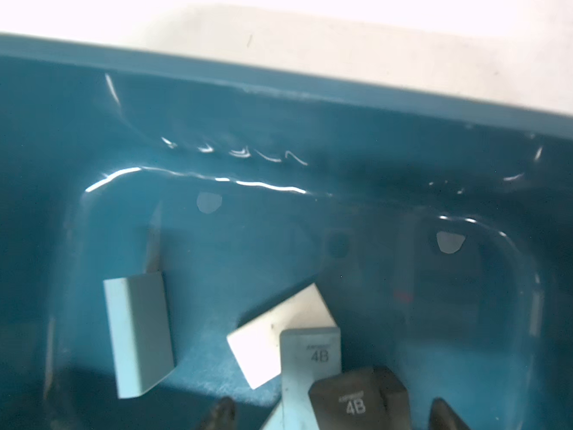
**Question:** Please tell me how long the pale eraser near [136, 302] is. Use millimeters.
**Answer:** 45

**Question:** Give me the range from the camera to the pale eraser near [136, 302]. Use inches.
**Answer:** 4.7

